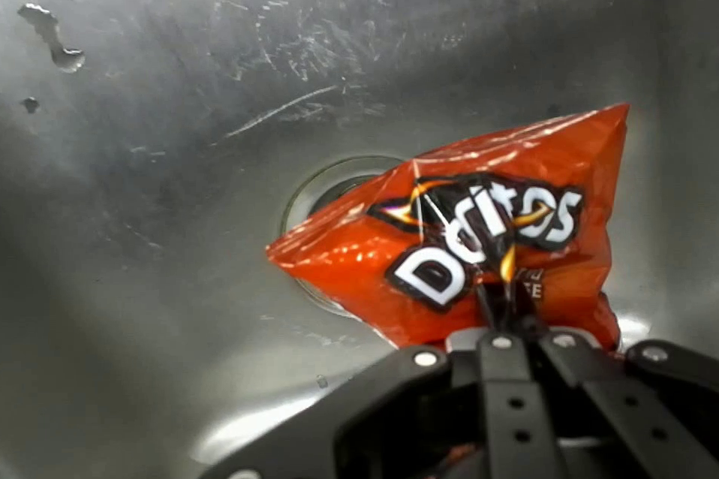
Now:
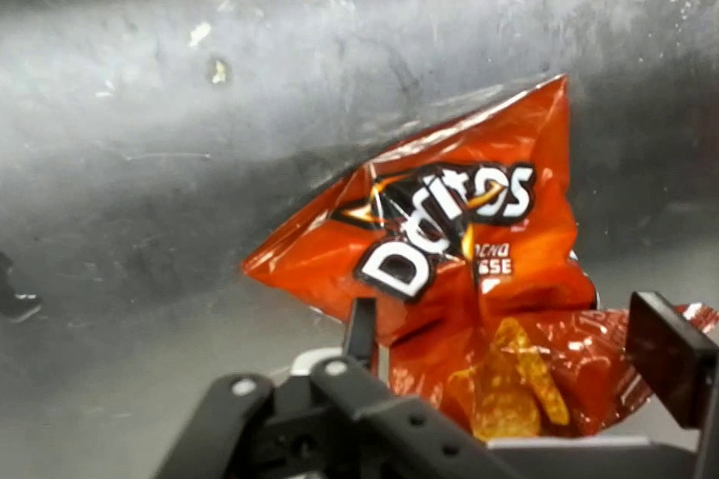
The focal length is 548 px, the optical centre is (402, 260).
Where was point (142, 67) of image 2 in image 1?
out of view
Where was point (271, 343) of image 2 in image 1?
[261, 88]
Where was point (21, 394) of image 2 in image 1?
[84, 135]
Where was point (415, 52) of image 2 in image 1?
out of view
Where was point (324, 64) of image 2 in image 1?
out of view
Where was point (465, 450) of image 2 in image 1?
on the gripper
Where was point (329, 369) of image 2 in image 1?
on the gripper
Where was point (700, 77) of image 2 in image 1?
out of view
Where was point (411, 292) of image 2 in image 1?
moved
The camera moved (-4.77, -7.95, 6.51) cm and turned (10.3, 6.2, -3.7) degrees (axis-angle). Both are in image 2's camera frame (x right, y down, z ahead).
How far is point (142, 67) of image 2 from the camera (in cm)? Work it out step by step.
Match in image 1: out of view, so can't triangulate
Estimated depth ≈ 18.2 cm
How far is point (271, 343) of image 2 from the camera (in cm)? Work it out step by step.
Match in image 1: (261, 88)
Lens distortion: small
With the camera's turn undone = (261, 88) rotated by (-10.3, -6.2, 3.7) degrees = (211, 177)
Shift in y = 177 - 343 = -166 px
Pixels from centre = 177 - 260 = -83 px
Depth = (focal length · move down - pixels from centre · move ahead) / shift = (548 · (-7.95) - (-83) · 6.51) / (-166) = (-4356.6 - (-540.33)) / (-166) = -3816.27 / (-166) = 23.0 cm
